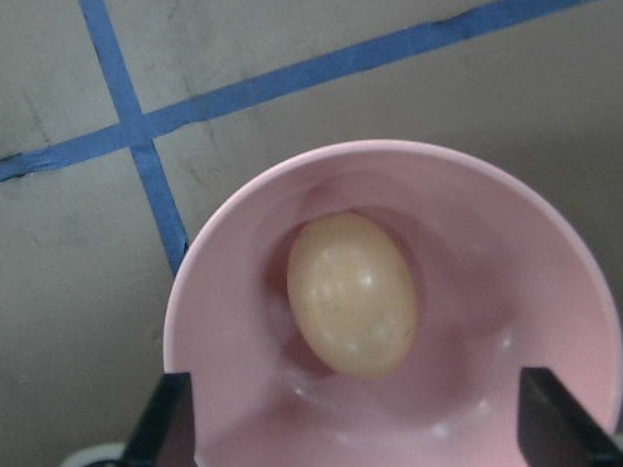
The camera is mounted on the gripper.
How far should the jaws open to grab the egg near (349, 281)?
Answer: For the egg near (349, 281), the width is 1.7 inches.
what is distance of the egg near (349, 281) to the camera
Answer: Judging by eye, the egg near (349, 281) is 7.6 inches from the camera.
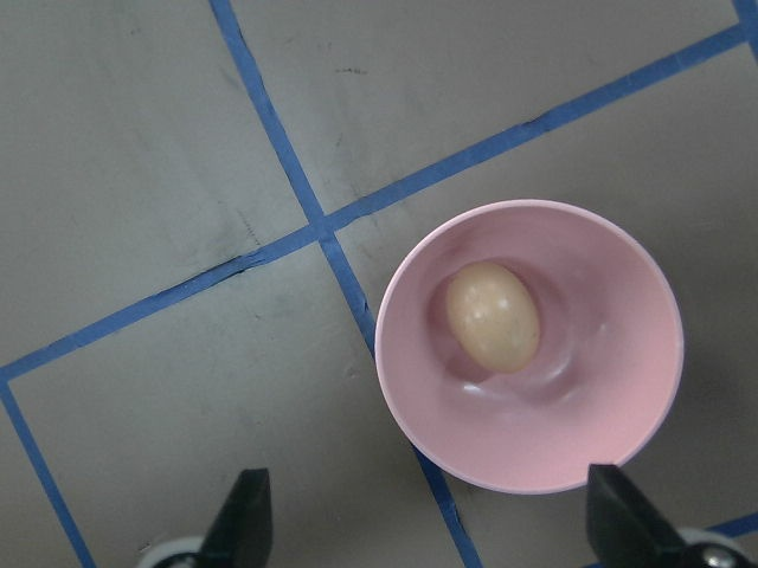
what is distance of the egg near (493, 318) to the camera
Answer: Judging by eye, the egg near (493, 318) is 10.5 inches from the camera.
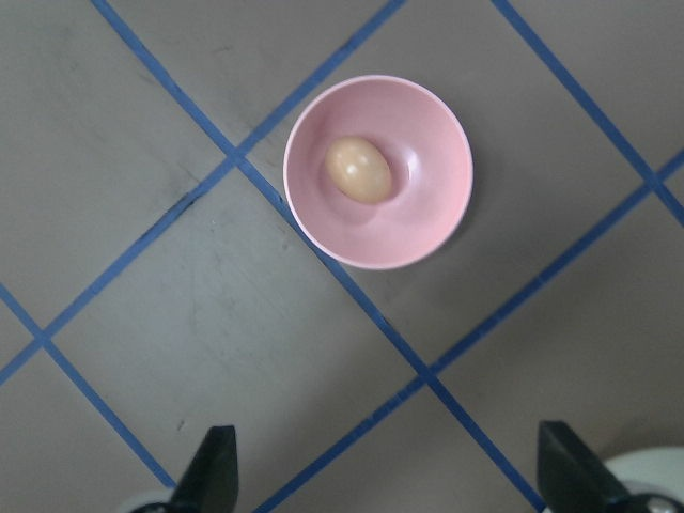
what is distance of the egg near (357, 168) to the camera
Answer: Judging by eye, the egg near (357, 168) is 14.7 inches from the camera.
